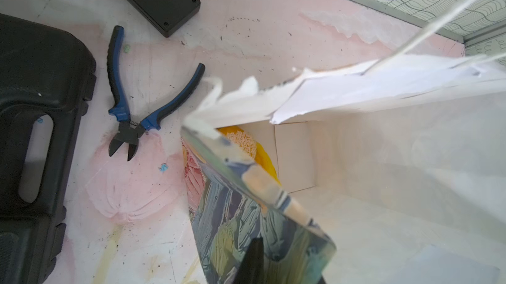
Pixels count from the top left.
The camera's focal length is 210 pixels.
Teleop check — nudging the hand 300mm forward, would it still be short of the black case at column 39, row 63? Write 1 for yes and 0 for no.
0
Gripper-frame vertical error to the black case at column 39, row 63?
55mm up
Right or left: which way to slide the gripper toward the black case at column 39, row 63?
left
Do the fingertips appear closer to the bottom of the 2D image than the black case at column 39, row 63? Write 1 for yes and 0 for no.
1
